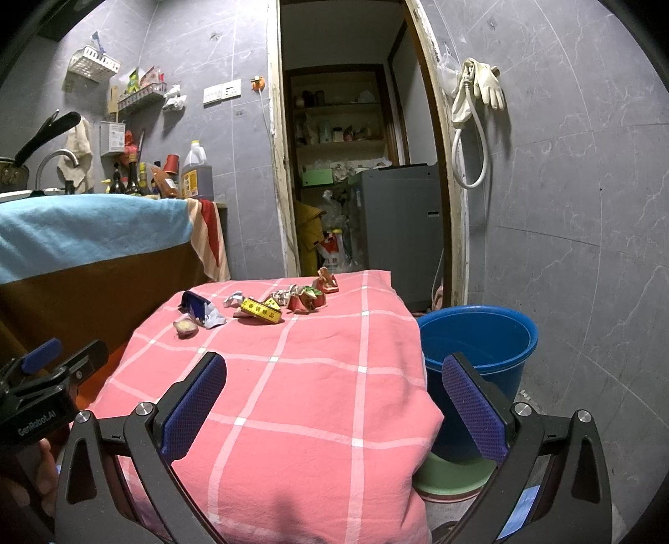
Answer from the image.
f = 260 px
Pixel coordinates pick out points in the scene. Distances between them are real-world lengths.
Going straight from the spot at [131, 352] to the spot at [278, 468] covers 0.29 m.
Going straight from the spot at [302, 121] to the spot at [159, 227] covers 1.96 m.
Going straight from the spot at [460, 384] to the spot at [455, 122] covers 0.98 m.
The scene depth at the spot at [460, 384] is 0.09 m.
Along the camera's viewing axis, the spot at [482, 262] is 0.99 m out.
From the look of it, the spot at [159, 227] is 0.47 m from the camera.
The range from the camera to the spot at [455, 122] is 0.74 m.
